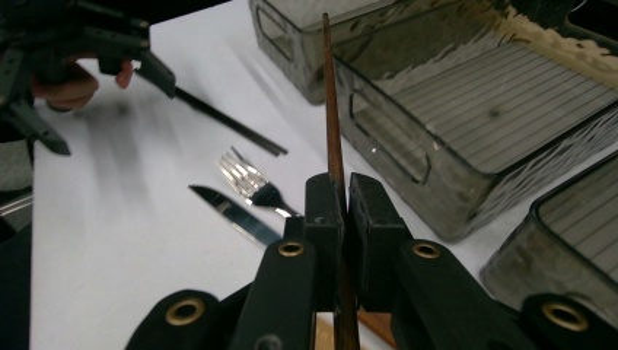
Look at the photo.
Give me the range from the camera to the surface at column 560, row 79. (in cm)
about 30.7 cm

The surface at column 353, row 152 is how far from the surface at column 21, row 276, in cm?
about 32.0 cm

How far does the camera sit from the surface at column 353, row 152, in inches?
about 10.7 in

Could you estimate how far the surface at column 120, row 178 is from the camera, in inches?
about 11.1 in

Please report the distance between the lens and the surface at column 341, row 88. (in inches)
about 9.6 in

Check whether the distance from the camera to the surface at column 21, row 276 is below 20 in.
yep

